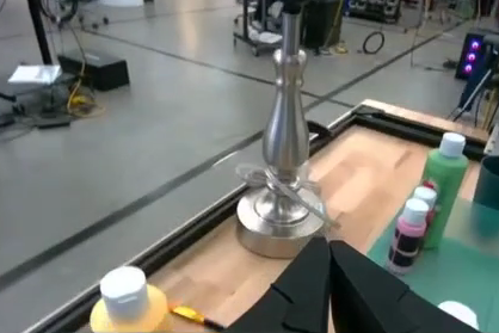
[request] Reading the picture like a line of English text, which of the magenta paint bottle at (407, 241) or the white cap at (124, 283) would you reach first?
[1] the white cap [2] the magenta paint bottle
[reply] [1] the white cap
[request] With a dark bar growing down from the image's top, would the magenta paint bottle at (407, 241) stay uncovered longer than the yellow bottle at (129, 313)?
[1] yes [2] no
[reply] [2] no
[request] If the white cap at (124, 283) were slid sideways to the farther side edge of the photo, which edge would it reach, right or left?
[1] left [2] right
[reply] [2] right
[request] In a mirror-image copy of this picture, where would the magenta paint bottle at (407, 241) be relative to the yellow bottle at (129, 313): right or left?
[1] left [2] right
[reply] [1] left
